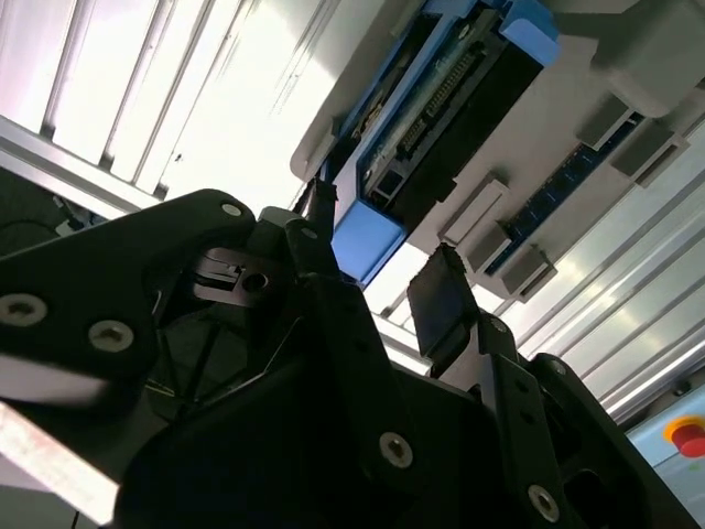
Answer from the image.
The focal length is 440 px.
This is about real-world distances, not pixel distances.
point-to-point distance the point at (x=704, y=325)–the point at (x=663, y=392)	0.08 m
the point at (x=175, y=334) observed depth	1.33 m
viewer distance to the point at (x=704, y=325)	0.38 m
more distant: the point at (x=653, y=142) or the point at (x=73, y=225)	the point at (x=73, y=225)
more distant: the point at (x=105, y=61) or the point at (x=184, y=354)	the point at (x=184, y=354)
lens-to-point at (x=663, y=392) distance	0.42 m
